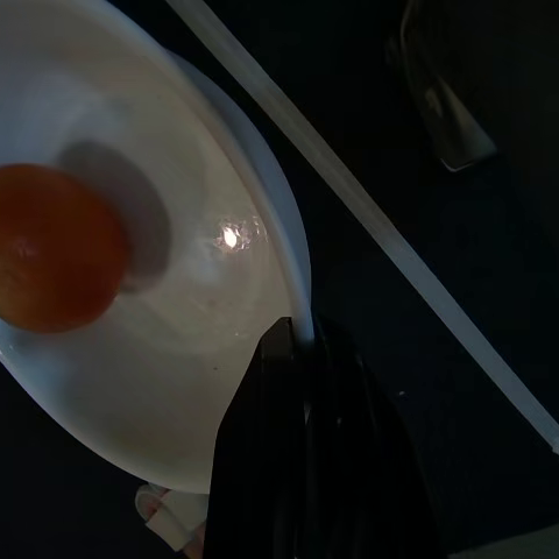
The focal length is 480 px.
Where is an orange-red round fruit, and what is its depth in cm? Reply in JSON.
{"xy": [44, 245], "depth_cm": 13.9}
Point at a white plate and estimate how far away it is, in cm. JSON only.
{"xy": [52, 82], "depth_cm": 13.5}
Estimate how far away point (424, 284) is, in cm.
35.0
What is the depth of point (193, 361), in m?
0.168
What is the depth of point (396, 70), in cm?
28.8
